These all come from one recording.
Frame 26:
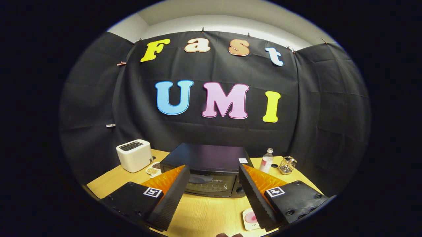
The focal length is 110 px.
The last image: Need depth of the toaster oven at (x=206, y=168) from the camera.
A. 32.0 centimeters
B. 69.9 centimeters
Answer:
A
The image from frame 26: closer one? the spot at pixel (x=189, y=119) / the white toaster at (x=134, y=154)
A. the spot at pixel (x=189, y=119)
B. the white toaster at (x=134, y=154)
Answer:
B
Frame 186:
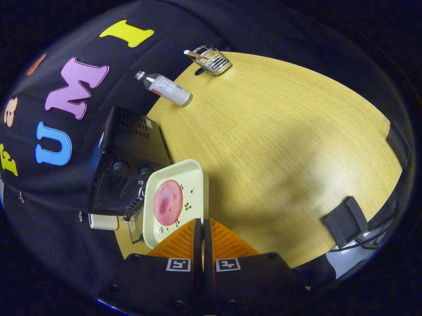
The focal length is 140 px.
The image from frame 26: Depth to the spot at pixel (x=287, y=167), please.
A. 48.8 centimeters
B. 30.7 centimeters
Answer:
A
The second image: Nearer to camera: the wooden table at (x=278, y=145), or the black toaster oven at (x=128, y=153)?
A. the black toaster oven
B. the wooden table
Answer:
B
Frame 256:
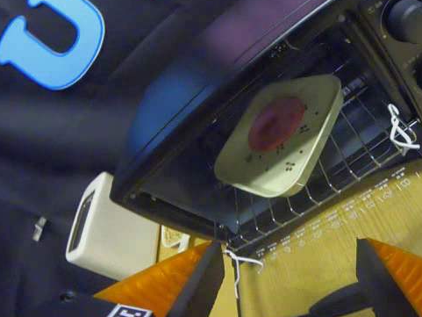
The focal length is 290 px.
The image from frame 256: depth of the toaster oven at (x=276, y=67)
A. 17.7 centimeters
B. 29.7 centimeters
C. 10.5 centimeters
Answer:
A
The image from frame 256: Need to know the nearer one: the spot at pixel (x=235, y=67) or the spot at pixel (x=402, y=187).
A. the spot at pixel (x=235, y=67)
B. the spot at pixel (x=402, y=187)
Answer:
A
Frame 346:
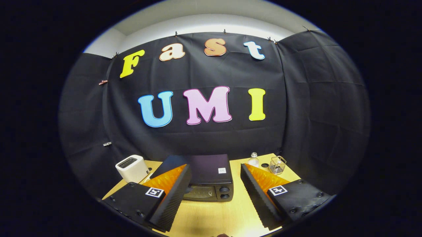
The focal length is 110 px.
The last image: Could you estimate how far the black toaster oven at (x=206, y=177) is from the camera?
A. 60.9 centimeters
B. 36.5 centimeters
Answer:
B
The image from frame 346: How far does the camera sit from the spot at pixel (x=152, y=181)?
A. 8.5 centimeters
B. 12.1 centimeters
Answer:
A
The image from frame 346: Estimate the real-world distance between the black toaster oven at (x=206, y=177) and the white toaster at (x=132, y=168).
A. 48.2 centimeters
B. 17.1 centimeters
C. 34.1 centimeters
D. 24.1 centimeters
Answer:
A
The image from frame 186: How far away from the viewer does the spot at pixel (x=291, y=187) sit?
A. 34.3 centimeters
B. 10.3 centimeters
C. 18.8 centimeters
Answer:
C
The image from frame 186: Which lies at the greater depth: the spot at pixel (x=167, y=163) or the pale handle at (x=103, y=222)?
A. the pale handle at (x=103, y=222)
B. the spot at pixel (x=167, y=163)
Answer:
A
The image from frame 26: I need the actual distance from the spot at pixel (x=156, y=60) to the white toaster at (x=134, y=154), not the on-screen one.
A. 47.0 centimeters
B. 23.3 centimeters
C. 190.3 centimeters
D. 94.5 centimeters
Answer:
D
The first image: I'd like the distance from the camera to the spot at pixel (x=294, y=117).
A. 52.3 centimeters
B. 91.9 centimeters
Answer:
B
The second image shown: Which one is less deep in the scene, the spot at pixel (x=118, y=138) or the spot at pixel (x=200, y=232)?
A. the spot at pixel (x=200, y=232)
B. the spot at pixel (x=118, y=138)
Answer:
A
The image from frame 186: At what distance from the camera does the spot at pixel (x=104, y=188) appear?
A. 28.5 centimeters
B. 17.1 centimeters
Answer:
A
